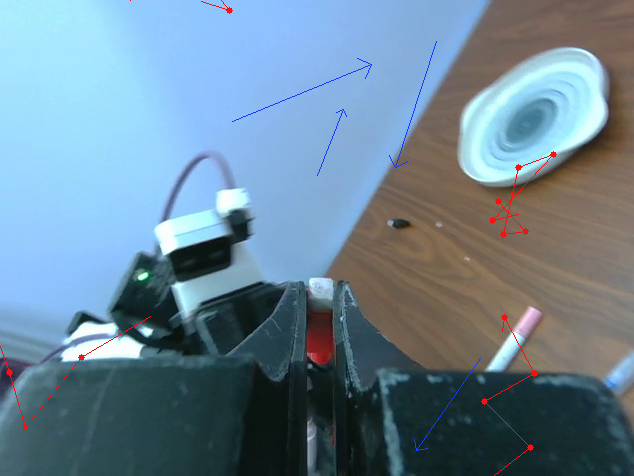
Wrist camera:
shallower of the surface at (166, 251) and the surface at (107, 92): surface at (166, 251)
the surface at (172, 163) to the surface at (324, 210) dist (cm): 29.1
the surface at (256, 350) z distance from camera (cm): 8.4
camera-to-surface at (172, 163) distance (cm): 66.5
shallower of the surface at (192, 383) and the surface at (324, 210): surface at (192, 383)
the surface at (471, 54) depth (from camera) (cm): 68.9
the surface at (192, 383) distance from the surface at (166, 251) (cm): 21.4
